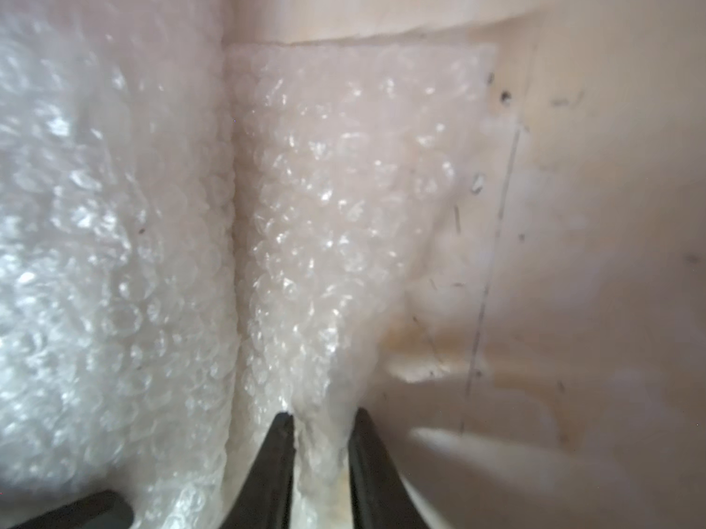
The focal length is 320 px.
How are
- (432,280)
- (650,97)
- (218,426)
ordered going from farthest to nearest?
(218,426)
(432,280)
(650,97)

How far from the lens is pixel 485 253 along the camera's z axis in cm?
7.2

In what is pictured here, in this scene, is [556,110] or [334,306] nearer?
[556,110]

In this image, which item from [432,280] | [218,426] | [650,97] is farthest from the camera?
[218,426]

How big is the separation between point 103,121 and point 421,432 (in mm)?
104

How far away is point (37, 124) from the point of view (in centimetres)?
5.6

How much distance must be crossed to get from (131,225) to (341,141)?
0.190 feet

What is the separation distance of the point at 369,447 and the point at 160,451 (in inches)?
2.91

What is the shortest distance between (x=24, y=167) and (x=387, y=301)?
8.7 centimetres

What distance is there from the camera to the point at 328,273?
9.1 cm

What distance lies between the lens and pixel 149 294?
0.083 m

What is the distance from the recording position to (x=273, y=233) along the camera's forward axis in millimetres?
98

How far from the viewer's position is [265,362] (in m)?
0.108

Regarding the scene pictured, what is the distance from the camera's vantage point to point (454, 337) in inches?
3.10

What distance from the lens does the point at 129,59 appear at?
0.214 ft

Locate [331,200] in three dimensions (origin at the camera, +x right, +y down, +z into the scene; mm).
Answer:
(-6, -17, 87)

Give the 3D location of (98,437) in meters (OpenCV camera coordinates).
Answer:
(-0.075, 0.048, 0.086)

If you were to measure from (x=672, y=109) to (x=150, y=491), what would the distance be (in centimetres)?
16.0

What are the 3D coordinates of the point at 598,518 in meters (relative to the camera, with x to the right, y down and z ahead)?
(0.047, 0.046, 0.068)

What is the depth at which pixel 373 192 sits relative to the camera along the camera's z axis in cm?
8.1

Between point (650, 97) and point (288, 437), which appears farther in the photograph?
point (288, 437)

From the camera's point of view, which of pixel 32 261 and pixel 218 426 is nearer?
pixel 32 261

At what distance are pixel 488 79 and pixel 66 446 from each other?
13.6 centimetres
